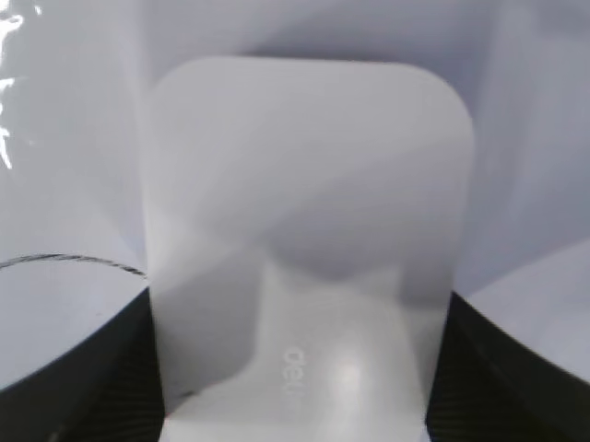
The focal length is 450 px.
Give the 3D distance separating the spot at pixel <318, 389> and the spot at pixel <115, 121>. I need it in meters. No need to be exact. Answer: The segment joining the spot at pixel <318, 389> and the spot at pixel <115, 121> has a length of 0.08 m.
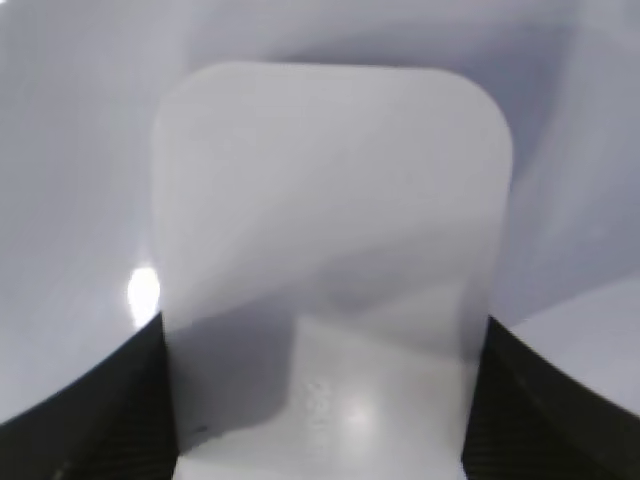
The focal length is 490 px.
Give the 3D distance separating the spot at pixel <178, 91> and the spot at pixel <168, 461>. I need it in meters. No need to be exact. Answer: The segment joining the spot at pixel <178, 91> and the spot at pixel <168, 461> has a length of 0.07 m.
